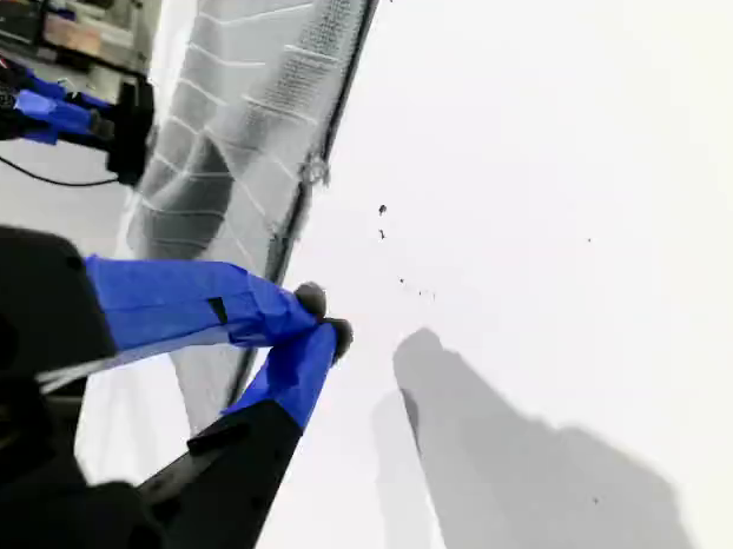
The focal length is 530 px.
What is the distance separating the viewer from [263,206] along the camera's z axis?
244mm

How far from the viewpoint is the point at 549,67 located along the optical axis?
0.123 meters

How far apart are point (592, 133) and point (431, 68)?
0.066 m

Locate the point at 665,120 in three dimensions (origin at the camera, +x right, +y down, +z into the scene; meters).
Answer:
(0.055, -0.028, 0.098)

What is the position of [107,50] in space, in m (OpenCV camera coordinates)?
(-0.841, -0.730, 1.749)

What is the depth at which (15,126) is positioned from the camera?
51.4 cm

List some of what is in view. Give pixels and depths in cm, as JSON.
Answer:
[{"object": "towel", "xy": [252, 123], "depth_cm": 25.3}]

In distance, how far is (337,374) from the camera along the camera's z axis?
182mm

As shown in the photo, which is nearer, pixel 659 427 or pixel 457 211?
pixel 659 427

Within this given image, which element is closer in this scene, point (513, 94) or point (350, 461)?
point (513, 94)

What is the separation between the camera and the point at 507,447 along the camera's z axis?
117 millimetres

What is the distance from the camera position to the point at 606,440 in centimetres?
9.9

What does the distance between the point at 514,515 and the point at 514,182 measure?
0.075 meters

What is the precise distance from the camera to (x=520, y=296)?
0.120m

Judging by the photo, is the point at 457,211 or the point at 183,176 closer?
the point at 457,211

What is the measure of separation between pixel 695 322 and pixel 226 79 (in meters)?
0.276

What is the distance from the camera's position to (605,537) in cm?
9.7

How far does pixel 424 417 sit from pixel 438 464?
0.041ft
